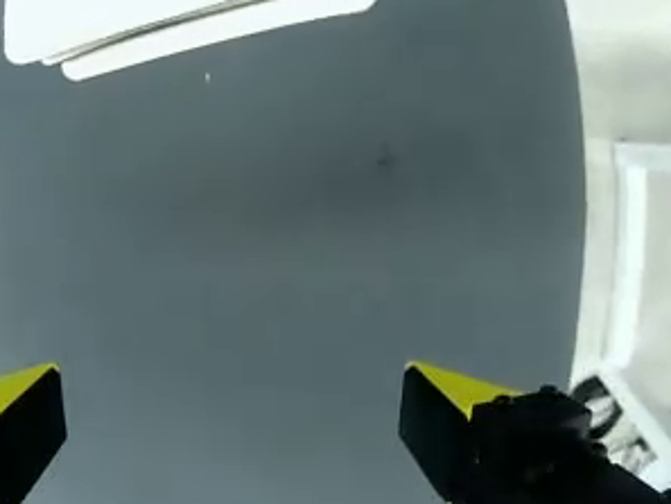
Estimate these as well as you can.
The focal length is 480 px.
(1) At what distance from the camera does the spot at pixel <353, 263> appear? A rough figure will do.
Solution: 0.27 metres
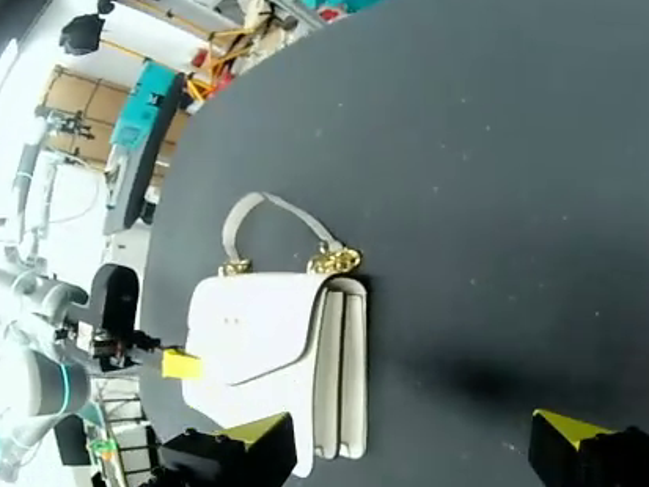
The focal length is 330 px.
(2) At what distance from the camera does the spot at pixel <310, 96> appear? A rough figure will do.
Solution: 0.36 metres
